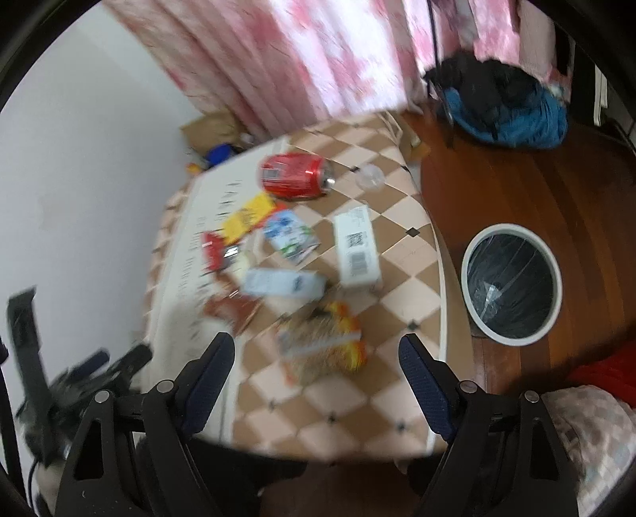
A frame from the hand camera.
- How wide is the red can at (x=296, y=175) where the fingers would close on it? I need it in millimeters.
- 111 millimeters.
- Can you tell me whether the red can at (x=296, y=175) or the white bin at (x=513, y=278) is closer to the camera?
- The red can.
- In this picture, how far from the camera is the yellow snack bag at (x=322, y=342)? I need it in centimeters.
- 27.4 centimeters.
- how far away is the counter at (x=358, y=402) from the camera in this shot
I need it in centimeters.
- 24.9 centimeters.
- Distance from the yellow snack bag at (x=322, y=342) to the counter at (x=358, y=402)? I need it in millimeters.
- 83 millimeters.
